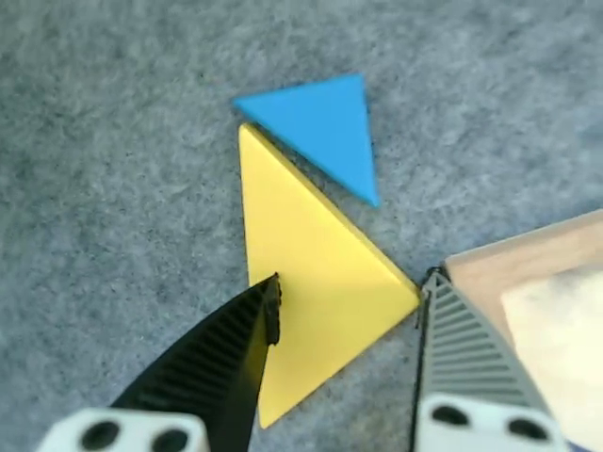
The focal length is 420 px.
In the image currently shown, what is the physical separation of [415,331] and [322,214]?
4.8cm

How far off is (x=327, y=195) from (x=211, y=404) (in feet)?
0.209

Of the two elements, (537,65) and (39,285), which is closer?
(537,65)

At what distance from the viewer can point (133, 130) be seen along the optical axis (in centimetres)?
12.5

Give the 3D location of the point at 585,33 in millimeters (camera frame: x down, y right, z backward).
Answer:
(-47, 69, -104)

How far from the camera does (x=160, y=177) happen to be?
0.418 feet

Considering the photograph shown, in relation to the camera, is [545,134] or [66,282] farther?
[66,282]

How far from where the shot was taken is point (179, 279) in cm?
13.6

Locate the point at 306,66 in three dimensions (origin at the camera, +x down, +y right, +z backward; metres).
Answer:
(-0.043, 0.001, -0.114)

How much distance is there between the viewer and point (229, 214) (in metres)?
0.128

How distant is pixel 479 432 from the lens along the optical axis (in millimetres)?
70

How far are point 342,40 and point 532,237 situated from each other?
7.2 cm

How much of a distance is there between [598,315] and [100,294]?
0.151m

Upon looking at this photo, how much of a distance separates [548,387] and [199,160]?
0.407ft

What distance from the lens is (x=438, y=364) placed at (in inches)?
3.43

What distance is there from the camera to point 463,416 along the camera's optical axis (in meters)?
0.074

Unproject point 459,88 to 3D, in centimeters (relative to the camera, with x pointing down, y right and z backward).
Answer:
(-3.6, 4.1, -11.1)

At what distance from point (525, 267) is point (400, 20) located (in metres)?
0.071

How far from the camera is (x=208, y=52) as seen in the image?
116mm

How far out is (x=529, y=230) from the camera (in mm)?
118
